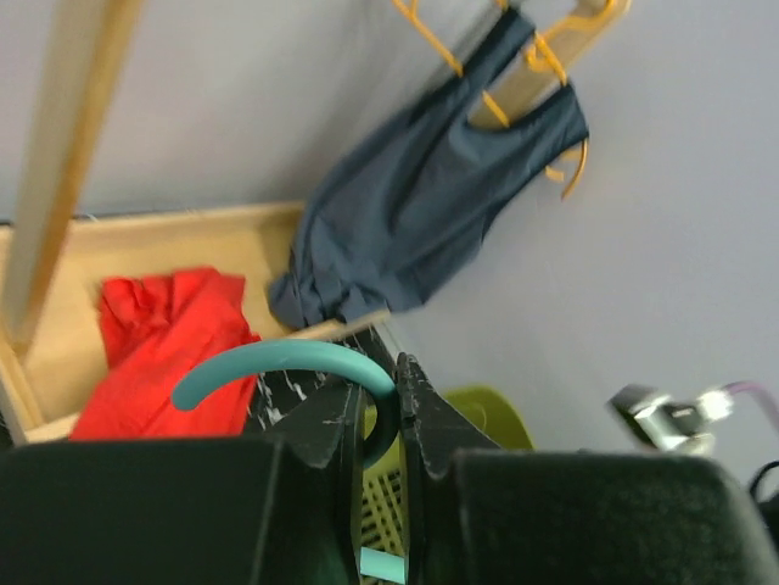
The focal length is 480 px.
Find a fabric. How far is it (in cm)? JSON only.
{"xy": [407, 207], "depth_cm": 68.6}
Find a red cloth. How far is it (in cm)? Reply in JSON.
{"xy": [163, 323], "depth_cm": 55.9}
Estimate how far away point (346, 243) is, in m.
0.730
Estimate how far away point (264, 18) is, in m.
0.511
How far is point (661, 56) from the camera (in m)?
0.583
